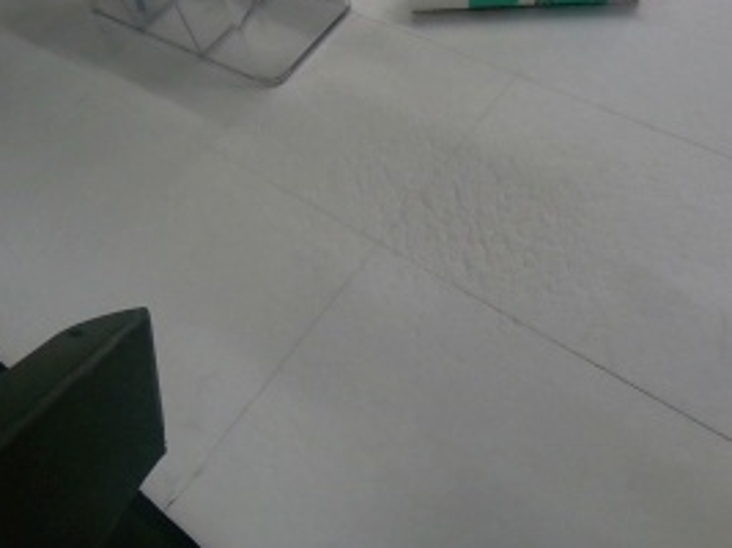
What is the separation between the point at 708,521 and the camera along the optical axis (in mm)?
152

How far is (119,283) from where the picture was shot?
8.80 inches

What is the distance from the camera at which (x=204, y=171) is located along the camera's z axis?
24.3 cm

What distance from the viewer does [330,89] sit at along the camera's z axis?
0.824 ft

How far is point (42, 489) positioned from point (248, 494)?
12.0cm

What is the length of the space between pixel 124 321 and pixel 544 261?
0.475 feet

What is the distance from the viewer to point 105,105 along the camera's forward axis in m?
0.271

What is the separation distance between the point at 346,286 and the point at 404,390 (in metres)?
0.043

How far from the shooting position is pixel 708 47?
0.748 feet

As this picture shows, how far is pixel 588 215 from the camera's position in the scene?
20.2 cm

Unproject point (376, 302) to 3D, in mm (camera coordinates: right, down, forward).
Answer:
(4, 10, 200)

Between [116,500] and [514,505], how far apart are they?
11.7 centimetres

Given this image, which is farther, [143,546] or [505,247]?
[505,247]

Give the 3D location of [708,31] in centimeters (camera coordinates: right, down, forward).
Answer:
(13.6, -9.7, 23.2)

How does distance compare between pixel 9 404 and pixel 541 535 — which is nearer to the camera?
pixel 9 404

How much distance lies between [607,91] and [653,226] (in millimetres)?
62

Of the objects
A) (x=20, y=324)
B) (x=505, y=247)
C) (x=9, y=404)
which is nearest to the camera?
(x=9, y=404)

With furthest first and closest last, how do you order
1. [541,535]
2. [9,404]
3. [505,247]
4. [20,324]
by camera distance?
1. [20,324]
2. [505,247]
3. [541,535]
4. [9,404]

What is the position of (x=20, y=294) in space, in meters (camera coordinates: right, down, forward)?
(-0.129, 0.008, 0.229)

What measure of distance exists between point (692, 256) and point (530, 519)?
99 mm

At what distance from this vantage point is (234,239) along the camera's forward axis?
0.224 meters

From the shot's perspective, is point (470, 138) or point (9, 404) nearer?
point (9, 404)

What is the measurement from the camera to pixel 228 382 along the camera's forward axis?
19.6 cm
